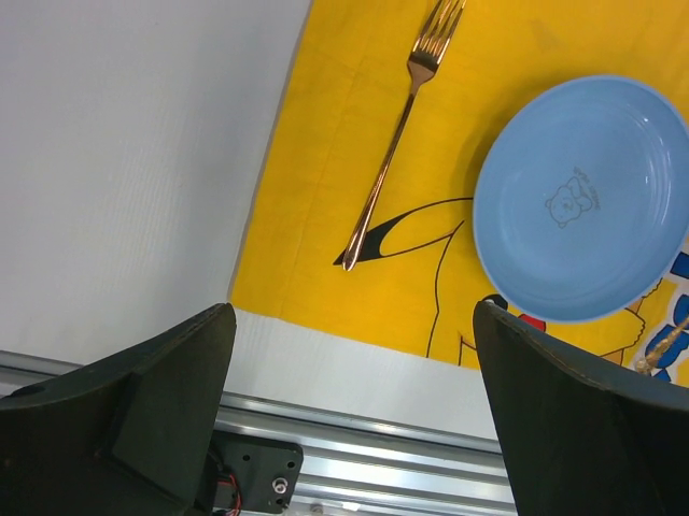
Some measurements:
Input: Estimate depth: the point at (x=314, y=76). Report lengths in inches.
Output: Roughly 12 inches
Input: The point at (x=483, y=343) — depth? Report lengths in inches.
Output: Roughly 5 inches
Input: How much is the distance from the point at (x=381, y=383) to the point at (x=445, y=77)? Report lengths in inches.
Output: Roughly 10 inches
